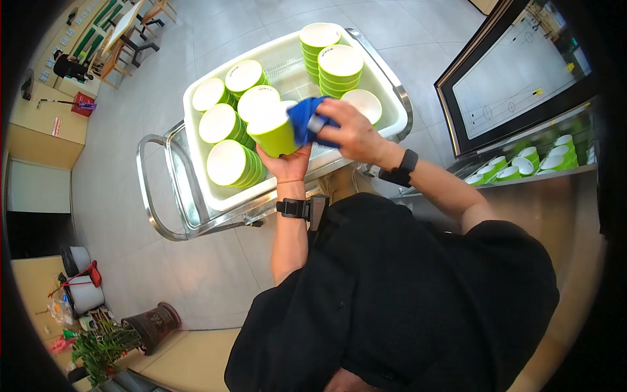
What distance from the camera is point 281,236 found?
0.378m

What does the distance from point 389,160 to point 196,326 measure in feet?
6.068

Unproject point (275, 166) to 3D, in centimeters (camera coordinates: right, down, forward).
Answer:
(-6.0, -4.4, 38.1)

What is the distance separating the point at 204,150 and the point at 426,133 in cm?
136.6

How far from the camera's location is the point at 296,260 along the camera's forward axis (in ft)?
1.211

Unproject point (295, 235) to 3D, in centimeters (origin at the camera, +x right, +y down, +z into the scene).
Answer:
(-2.2, 8.7, 37.6)

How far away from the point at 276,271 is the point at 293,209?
12.7cm

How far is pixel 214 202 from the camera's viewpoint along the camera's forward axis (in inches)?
18.04

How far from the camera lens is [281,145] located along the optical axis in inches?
14.02

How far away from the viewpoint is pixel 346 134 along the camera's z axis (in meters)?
0.306

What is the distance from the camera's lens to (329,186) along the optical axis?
0.605 m

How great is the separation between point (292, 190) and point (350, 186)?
233 millimetres

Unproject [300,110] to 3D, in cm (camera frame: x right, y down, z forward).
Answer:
(-1.2, -12.8, 30.9)

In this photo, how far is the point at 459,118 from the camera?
0.923 m

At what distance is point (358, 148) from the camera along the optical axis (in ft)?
1.024

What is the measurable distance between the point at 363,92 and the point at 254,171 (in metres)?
0.343

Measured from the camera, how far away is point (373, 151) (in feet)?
1.038

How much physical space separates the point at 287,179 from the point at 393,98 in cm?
32.8
